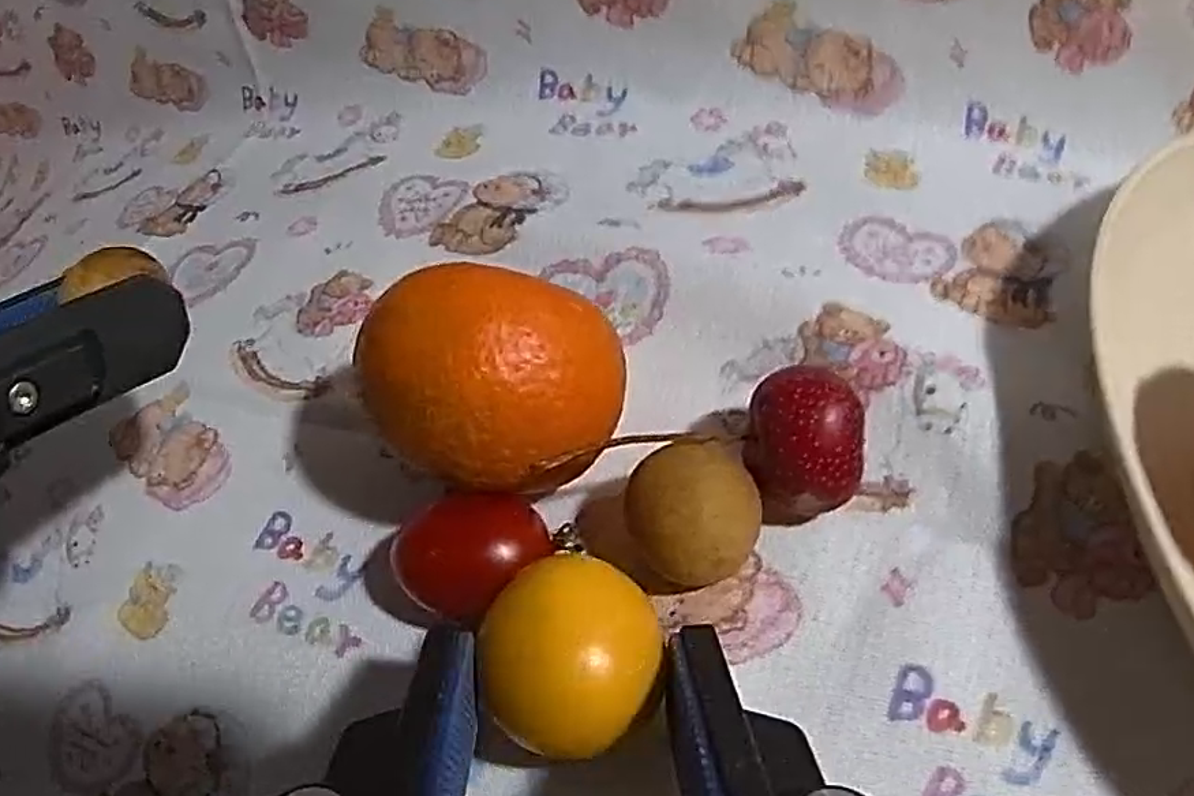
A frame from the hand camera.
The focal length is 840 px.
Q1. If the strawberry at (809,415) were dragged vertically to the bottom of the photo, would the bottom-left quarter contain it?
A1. no

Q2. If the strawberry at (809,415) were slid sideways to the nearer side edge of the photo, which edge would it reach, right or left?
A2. right

